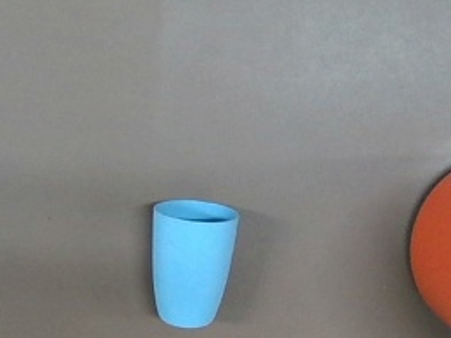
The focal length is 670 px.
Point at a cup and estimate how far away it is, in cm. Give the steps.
Location: (192, 228)
Endpoints: (180, 327), (198, 200)
Apparent span = sqrt((198 - 180)^2 + (327 - 200)^2) = 128 px
True span ≈ 11.9 cm
Depth = focal length * true span / apparent span = 670 * 11.9 / 128 = 62.3 cm
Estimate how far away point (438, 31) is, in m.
0.620
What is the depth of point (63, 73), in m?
0.629
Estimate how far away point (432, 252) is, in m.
0.571
